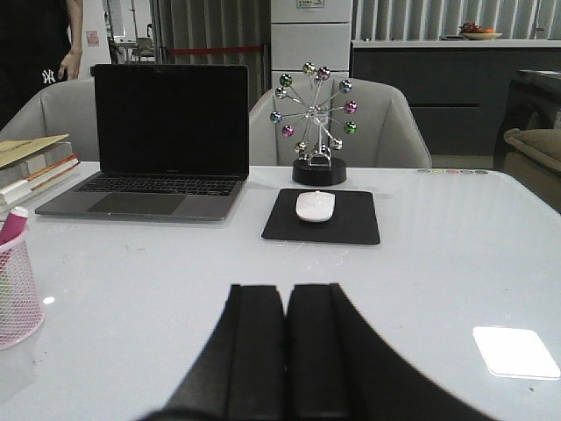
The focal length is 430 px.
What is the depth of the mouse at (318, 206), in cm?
66.9
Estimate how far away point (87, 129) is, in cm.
111.6
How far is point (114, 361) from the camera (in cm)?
38.4
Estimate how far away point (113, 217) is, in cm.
67.1
